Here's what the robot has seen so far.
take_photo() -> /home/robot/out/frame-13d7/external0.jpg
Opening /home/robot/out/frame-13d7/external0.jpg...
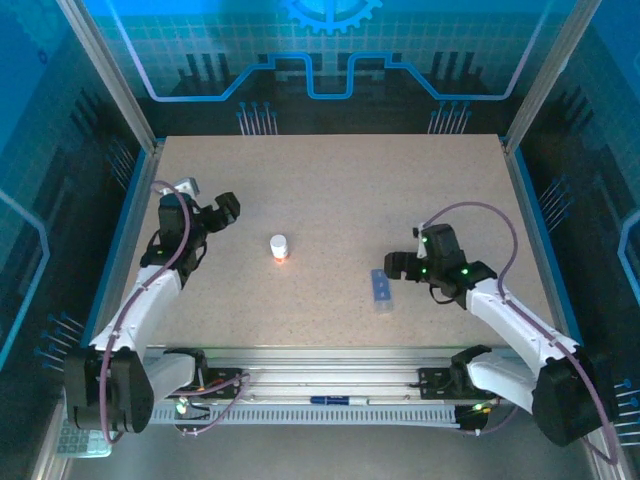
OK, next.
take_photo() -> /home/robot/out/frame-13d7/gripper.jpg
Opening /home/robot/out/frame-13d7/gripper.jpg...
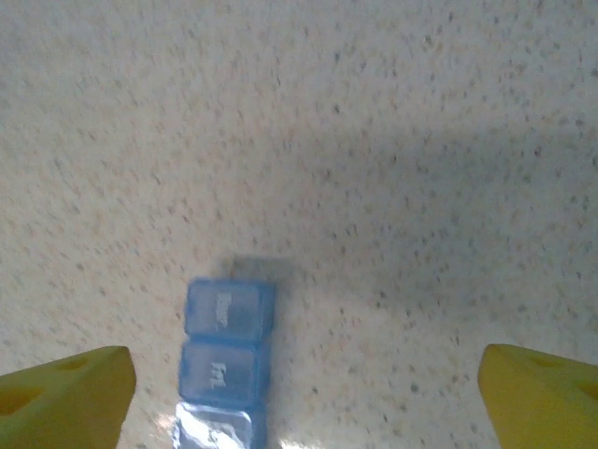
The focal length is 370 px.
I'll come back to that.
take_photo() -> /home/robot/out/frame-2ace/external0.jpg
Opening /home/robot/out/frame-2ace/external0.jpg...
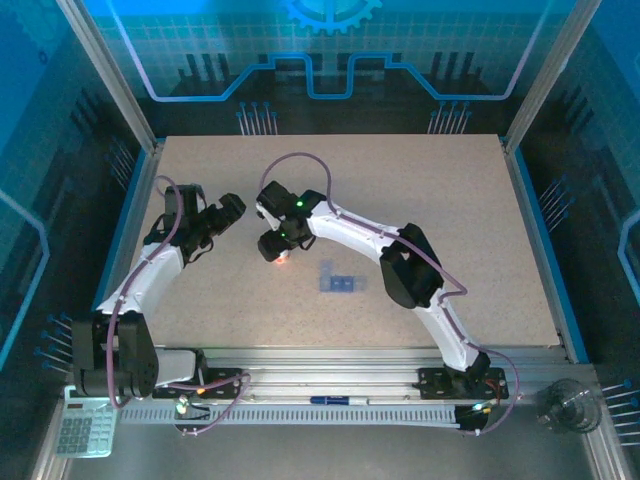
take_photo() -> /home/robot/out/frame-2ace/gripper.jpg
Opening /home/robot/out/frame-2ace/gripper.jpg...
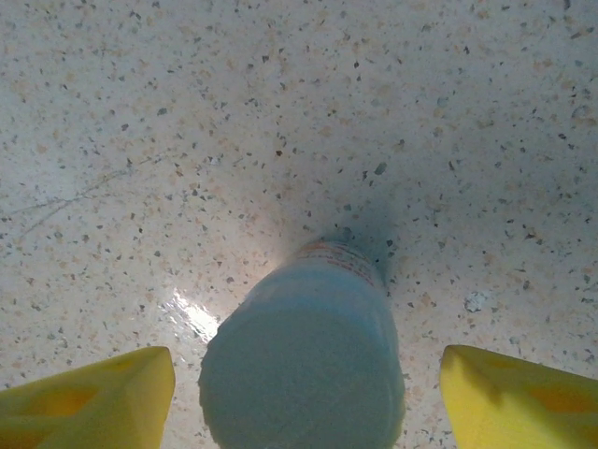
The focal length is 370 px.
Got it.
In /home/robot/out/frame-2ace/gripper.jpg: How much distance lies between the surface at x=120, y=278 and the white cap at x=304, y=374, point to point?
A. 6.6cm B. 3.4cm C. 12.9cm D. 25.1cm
C.
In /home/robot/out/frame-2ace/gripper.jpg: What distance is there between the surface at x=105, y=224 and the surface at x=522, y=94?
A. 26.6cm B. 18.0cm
B.
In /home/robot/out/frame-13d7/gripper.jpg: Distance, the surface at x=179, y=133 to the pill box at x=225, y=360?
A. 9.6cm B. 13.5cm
B.
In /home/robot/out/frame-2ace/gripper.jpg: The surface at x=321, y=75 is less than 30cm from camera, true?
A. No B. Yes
B.
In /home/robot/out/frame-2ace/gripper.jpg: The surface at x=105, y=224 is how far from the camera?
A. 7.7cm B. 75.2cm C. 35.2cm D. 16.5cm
D.
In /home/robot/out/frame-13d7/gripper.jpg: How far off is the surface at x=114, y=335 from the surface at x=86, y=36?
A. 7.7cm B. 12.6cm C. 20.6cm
C.
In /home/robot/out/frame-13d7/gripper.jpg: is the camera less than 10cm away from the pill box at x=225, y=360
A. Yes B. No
B.
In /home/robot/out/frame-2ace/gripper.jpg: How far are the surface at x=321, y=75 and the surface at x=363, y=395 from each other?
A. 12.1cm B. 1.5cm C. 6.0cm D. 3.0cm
A.
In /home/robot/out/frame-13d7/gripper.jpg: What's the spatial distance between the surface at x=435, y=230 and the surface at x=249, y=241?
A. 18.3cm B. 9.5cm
B.
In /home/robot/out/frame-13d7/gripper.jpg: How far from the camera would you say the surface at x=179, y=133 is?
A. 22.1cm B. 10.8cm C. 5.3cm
A.
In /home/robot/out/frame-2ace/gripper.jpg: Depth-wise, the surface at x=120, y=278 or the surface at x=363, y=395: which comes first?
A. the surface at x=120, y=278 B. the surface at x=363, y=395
B.
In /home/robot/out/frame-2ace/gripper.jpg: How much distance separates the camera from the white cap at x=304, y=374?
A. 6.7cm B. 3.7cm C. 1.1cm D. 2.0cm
A.
